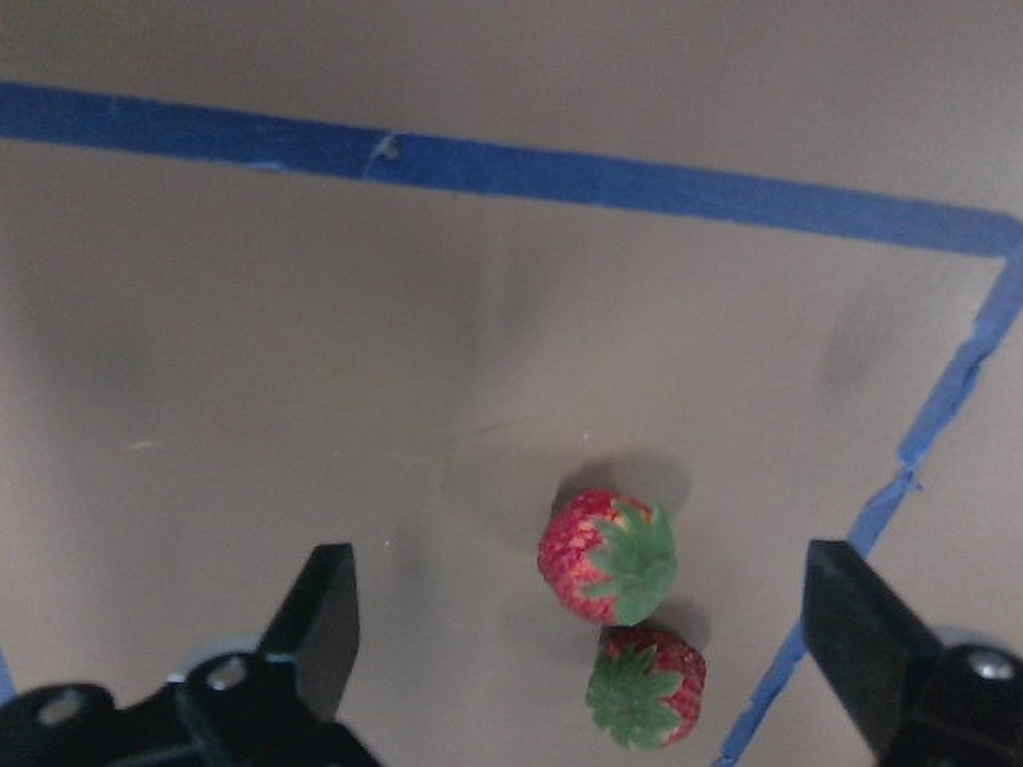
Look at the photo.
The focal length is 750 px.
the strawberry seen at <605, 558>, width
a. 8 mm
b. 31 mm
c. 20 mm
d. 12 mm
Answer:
b
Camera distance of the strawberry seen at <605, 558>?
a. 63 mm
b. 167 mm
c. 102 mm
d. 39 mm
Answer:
b
